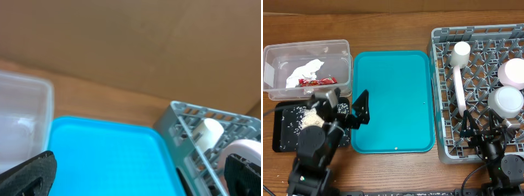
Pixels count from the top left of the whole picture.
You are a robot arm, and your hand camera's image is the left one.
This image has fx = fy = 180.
Give me the direct distance from the cardboard wall at (129,44) to the teal tray at (108,158). Answer in a sentence.
Measured point to point, the cardboard wall at (129,44) and the teal tray at (108,158) are 350 mm apart.

How far does the camera sit from the cardboard wall at (129,44)? Answer in a sentence.
The range from the camera to the cardboard wall at (129,44) is 564 mm.

At what distance from the camera does the teal tray at (108,158) appear? Answer in a sentence.
Along the camera's viewing axis, the teal tray at (108,158) is 400 mm out.

